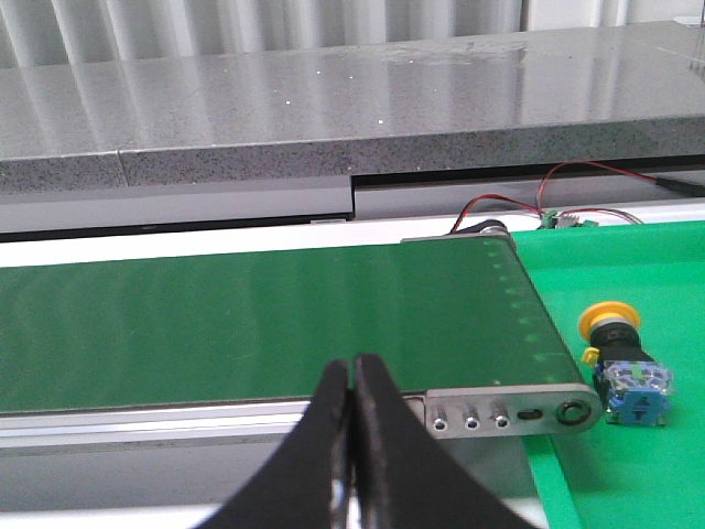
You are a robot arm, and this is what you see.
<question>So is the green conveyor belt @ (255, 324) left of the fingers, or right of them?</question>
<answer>left</answer>
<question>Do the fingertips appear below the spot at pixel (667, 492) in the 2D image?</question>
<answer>no</answer>
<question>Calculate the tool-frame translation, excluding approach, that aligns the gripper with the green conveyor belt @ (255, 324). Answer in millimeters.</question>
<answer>58 millimeters left, 78 millimeters down</answer>
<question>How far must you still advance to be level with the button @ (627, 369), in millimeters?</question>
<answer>176 millimeters</answer>
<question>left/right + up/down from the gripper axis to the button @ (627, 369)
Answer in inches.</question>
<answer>6.2 inches right, 4.1 inches down</answer>
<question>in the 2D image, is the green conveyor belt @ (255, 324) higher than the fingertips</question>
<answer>yes</answer>
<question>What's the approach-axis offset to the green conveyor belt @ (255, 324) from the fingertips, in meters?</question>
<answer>0.179 meters</answer>
